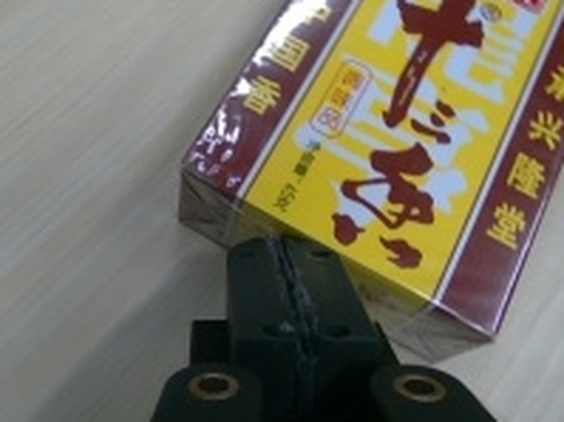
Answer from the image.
1. What's the range from the camera to the spot at [406, 318]?
[A] 17.9 cm
[B] 11.3 cm
[C] 7.2 cm
[D] 28.2 cm
B
2. What's the range from the camera to the spot at [77, 352]?
[A] 3.9 cm
[B] 11.2 cm
[C] 6.6 cm
[D] 2.3 cm
B
3. What's the range from the camera to the spot at [313, 177]?
[A] 5.1 cm
[B] 10.9 cm
B
4. What's the range from the camera to the spot at [117, 1]?
[A] 14.2 cm
[B] 26.0 cm
A
